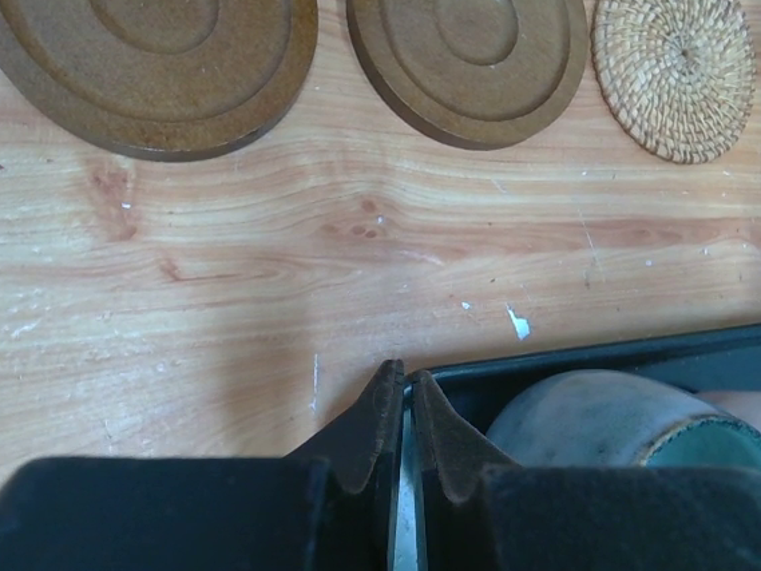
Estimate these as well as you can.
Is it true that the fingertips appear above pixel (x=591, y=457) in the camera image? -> Yes.
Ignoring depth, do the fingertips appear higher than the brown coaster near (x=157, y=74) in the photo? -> No.
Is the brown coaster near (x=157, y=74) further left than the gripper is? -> Yes.
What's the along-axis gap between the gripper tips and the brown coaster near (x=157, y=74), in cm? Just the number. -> 9.1
